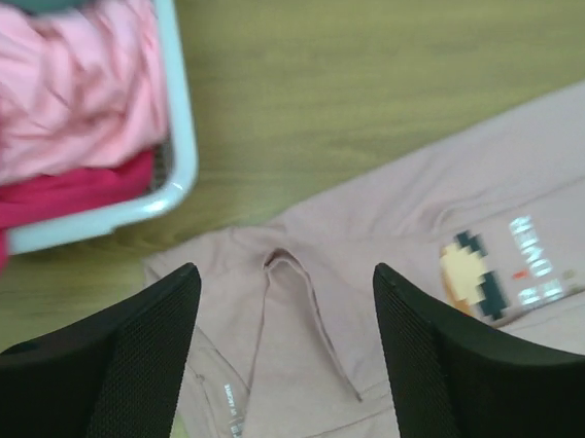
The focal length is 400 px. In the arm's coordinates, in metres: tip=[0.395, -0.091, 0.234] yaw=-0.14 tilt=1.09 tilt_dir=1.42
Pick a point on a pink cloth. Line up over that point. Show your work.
Pink cloth: pixel (75, 76)
Where the gripper would land: (289, 296)
Offset right in the image ≈ -0.140 m
Offset up in the image ≈ 0.138 m
Image right, in the arm's axes = (cos(yaw), sin(yaw)) = (cos(-0.14), sin(-0.14)) = (0.990, -0.140)
Image up, in the arm's axes = (-sin(yaw), cos(yaw)) = (0.140, 0.990)
Move = offset right × image right + offset up × image up = -0.140 × (0.990, -0.140) + 0.138 × (0.140, 0.990) = (-0.119, 0.156) m
Target = tip + move = (0.395, -0.091) + (-0.119, 0.156) = (0.276, 0.065) m
Length of the move = √((-0.119)² + 0.156²) = 0.196 m
Lined up to begin with (within 0.02 m)? 0.196 ≥ 0.02, so no
